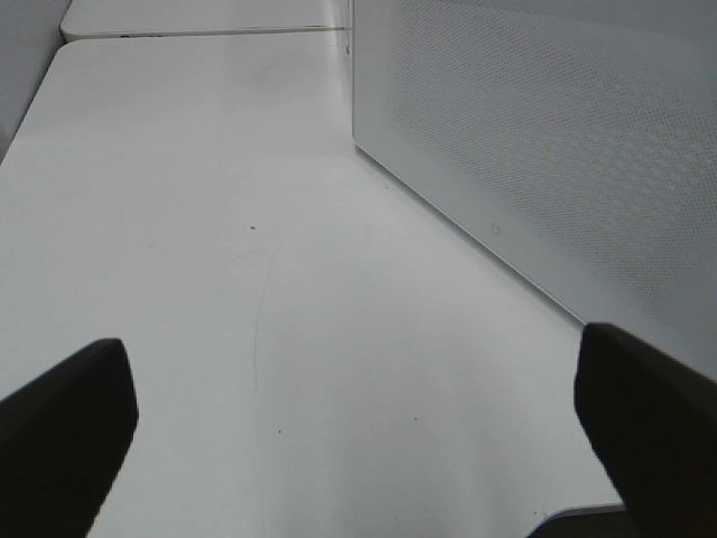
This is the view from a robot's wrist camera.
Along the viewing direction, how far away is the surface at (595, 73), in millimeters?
301 millimetres

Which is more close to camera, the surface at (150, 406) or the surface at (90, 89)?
the surface at (150, 406)

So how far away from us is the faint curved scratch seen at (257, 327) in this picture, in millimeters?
415 millimetres

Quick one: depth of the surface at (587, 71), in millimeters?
304 millimetres

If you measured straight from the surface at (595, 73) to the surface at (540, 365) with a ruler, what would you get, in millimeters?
200 millimetres

